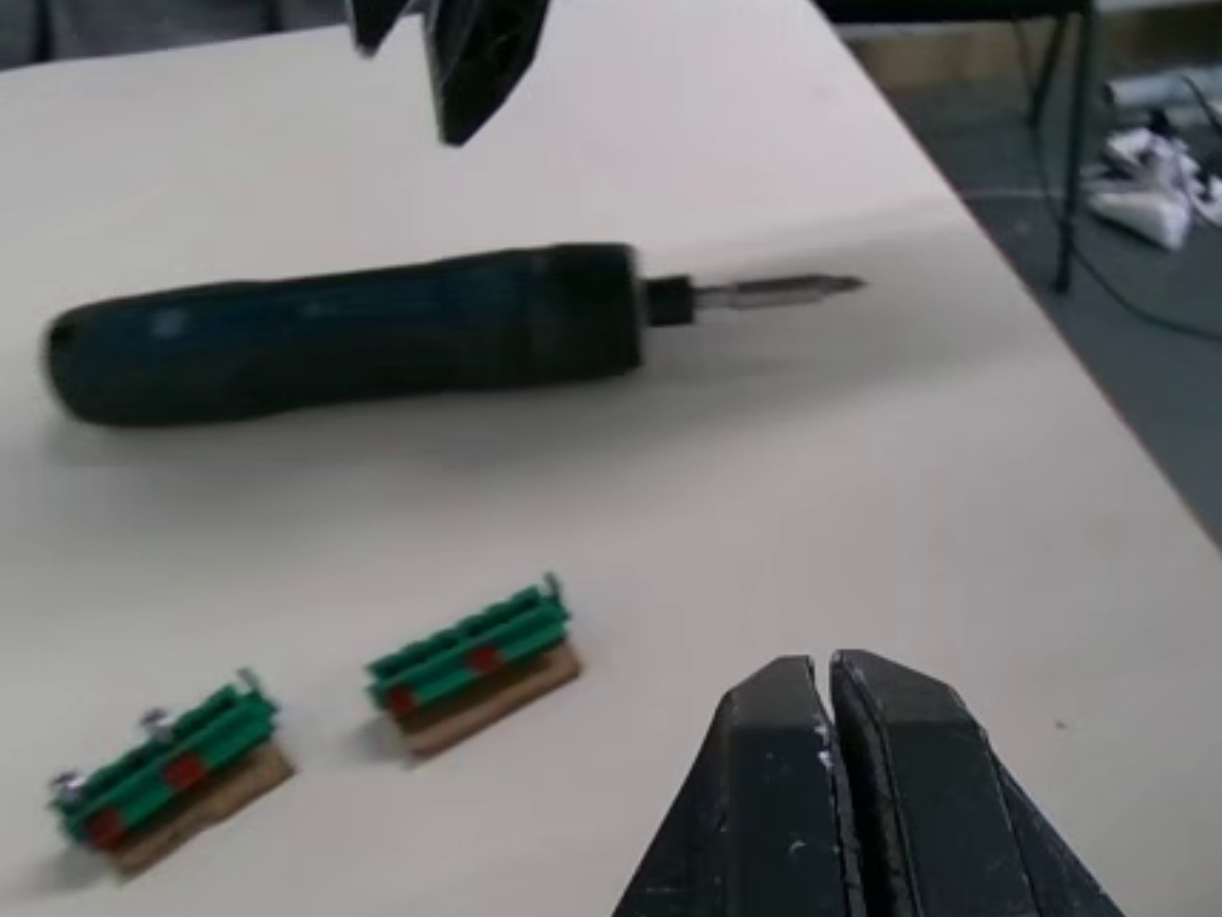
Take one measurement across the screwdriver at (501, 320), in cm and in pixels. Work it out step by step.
True size ≈ 24.8 cm
Edge pixels: (45, 370), (861, 282)
Apparent size = √((861 − 45)² + (370 − 282)²) = 821 px
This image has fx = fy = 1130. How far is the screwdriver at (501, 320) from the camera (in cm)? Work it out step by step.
Distance = focal length × true size / apparent size = 1130 × 24.8 / 821 = 34.1 cm
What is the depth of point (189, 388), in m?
0.32
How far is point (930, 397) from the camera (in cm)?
33.1
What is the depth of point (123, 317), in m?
0.32
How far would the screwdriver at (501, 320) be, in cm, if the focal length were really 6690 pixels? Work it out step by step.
Distance = focal length × true size / apparent size = 6690 × 24.8 / 821 = 202.1 cm
